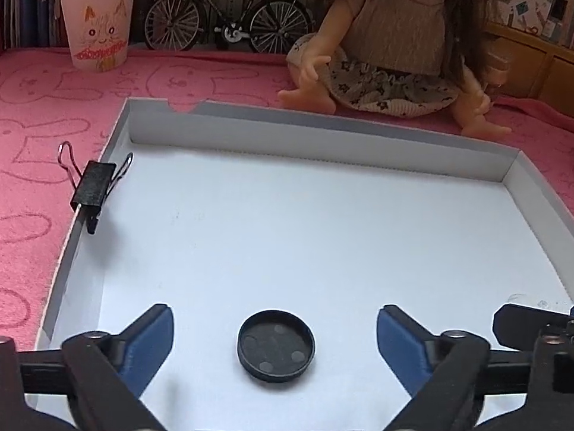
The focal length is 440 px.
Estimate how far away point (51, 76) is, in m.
0.357
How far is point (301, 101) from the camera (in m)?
0.351
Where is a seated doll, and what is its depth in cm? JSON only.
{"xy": [400, 9], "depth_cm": 35.5}
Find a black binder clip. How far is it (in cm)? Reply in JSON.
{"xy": [94, 188], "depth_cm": 20.3}
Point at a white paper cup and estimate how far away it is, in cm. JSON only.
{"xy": [100, 12], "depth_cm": 33.3}
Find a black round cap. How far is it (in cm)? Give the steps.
Position in the image: (276, 346)
Edge pixels: (237, 346), (315, 346)
Apparent size = 315 − 237 = 78 px
True size ≈ 3.5 cm
Depth = focal length × true size ÷ apparent size = 440 × 3.5 ÷ 78 = 19.7 cm
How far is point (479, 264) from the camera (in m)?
0.262
